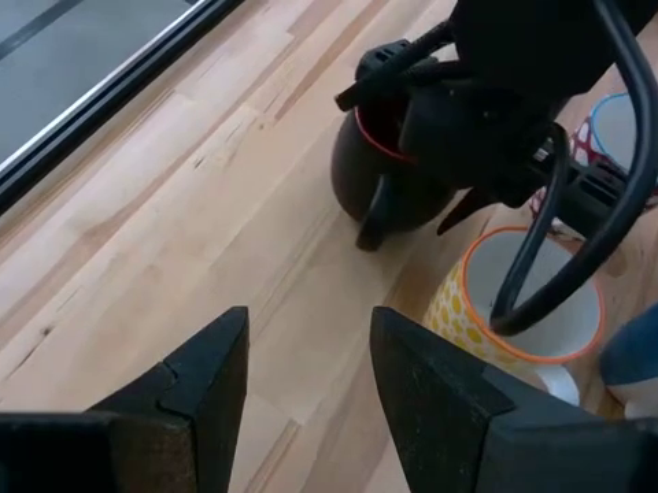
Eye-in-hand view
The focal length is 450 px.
Measured from the gripper's fingertips, the farther of the yellow-rimmed patterned mug at (561, 340) and the red-and-white patterned mug at (603, 137) is the red-and-white patterned mug.
In image terms, the vertical direction the red-and-white patterned mug at (603, 137) must move to reach the blue mug at (654, 362) is down.
With respect to the blue mug at (654, 362), the fingertips show up on the left side of the frame.
